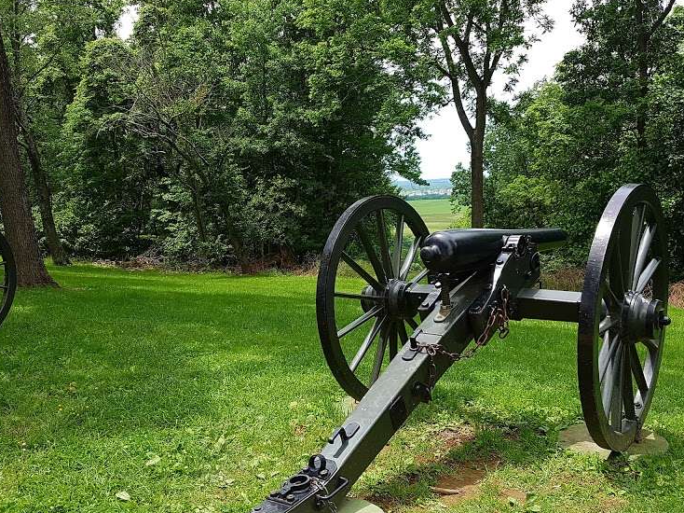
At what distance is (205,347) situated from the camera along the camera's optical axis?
723 centimetres

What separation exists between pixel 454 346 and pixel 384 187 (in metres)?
20.1

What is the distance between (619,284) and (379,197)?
5.45 feet

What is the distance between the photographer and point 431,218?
39.7 meters

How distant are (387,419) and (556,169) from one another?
1726 centimetres

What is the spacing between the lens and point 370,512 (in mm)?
3013

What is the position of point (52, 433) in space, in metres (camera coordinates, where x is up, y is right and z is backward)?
(-1.24, -2.03, -4.33)

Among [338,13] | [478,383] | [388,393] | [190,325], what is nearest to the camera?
[388,393]

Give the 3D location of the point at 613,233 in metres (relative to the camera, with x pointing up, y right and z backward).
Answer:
(0.11, 1.35, -3.08)

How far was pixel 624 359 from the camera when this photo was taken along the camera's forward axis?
11.5 ft

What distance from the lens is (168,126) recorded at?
2024cm

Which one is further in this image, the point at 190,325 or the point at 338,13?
the point at 338,13

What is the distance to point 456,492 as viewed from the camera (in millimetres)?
3537

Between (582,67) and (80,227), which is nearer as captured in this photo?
(582,67)

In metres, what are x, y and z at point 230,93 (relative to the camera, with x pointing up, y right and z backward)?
(5.79, -3.97, -22.10)

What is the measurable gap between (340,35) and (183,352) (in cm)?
1673

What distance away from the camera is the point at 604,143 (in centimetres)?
1800

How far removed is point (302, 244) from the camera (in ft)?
71.3

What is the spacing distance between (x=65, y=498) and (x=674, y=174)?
1607cm

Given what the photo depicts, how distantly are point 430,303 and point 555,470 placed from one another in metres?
1.27

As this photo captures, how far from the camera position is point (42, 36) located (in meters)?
22.5

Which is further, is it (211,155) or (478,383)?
(211,155)

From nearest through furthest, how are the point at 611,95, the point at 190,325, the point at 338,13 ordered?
the point at 190,325, the point at 611,95, the point at 338,13
